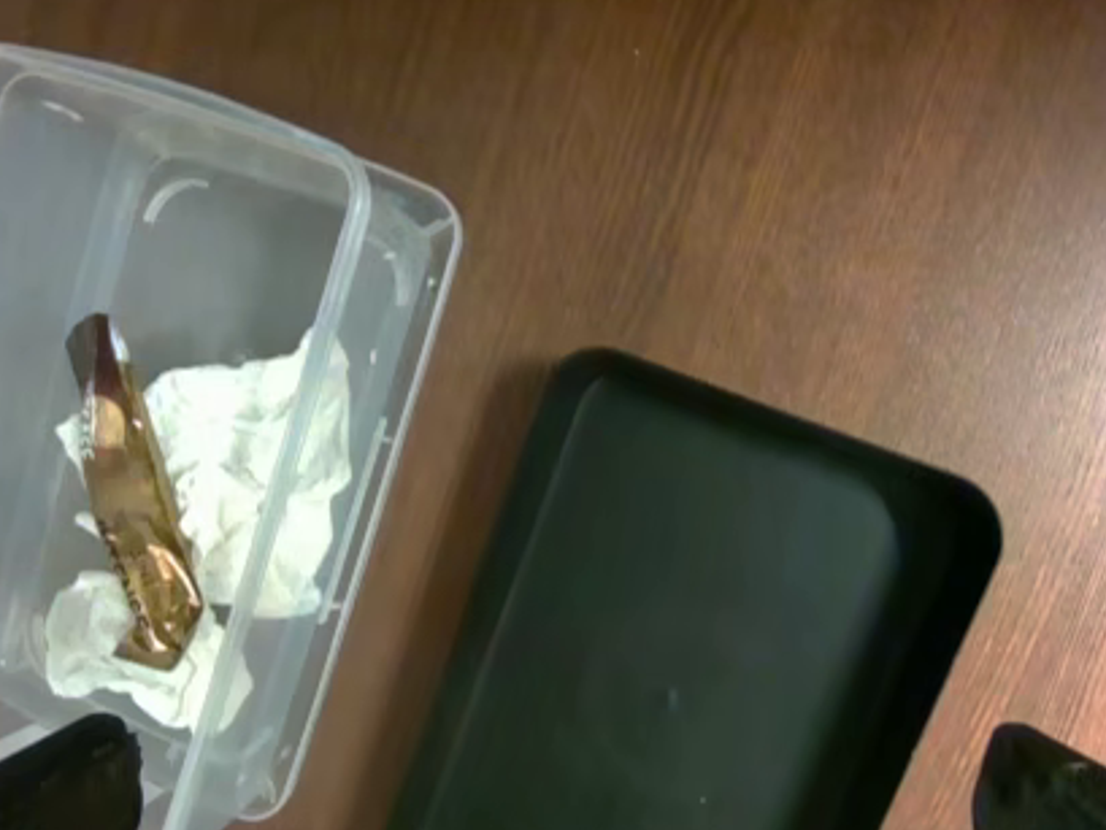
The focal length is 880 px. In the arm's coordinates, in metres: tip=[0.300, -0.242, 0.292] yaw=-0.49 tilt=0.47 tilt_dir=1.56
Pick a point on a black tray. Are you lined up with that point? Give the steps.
Black tray: pixel (736, 569)
Spot straight below the gripper: (713, 515)
Error right in the picture ~ 0.010 m
Error up in the picture ~ -0.023 m
Picture right, in the arm's axes = (cos(yaw), sin(yaw)) = (cos(-0.49), sin(-0.49)) = (0.882, -0.471)
Picture up, in the arm's axes = (-sin(yaw), cos(yaw)) = (0.471, 0.882)
Move = error right * picture right + error up * picture up = 0.010 * (0.882, -0.471) + (-0.023) * (0.471, 0.882) = (-0.002, -0.025) m
New position = tip + move = (0.300, -0.242) + (-0.002, -0.025) = (0.298, -0.267) m
Distance to move = sqrt((-0.002)**2 + (-0.025)**2) = 0.025 m
Lined up (within 0.02 m)? 0.025 >= 0.02, so no
